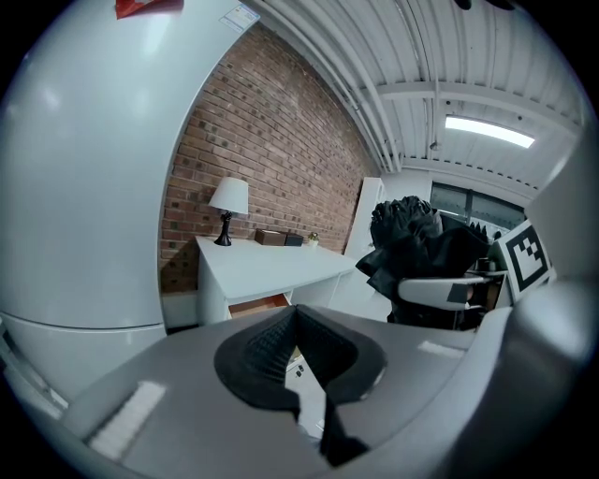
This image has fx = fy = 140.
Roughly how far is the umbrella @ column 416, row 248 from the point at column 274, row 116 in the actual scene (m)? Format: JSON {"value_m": 1.20}
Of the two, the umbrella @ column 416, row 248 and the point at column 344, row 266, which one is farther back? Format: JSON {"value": "point at column 344, row 266"}
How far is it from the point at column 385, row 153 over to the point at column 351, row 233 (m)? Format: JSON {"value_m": 1.59}
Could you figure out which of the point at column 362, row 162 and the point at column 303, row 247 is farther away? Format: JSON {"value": "point at column 362, row 162"}
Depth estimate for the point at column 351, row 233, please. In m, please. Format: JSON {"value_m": 2.20}
